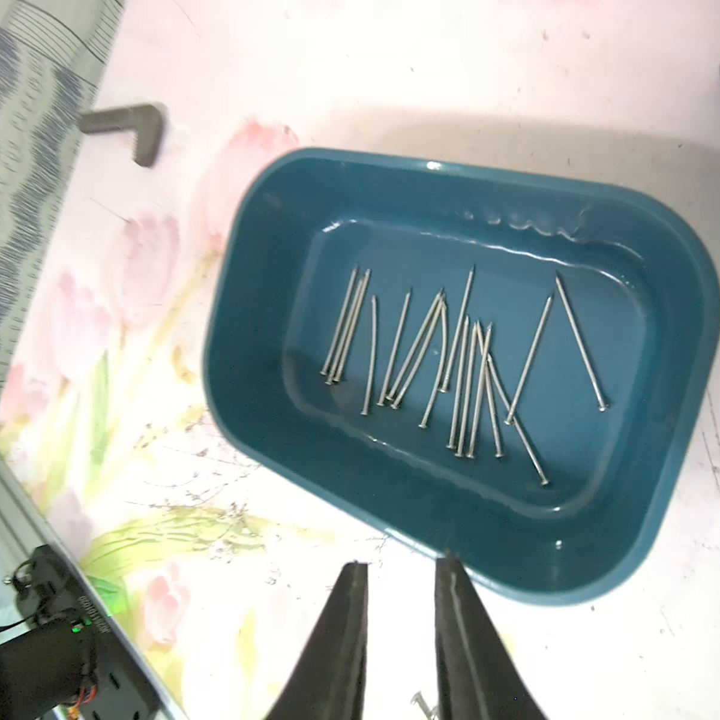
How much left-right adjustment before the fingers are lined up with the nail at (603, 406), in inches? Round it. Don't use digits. four inches right
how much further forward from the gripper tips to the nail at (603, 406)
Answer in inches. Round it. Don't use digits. five inches
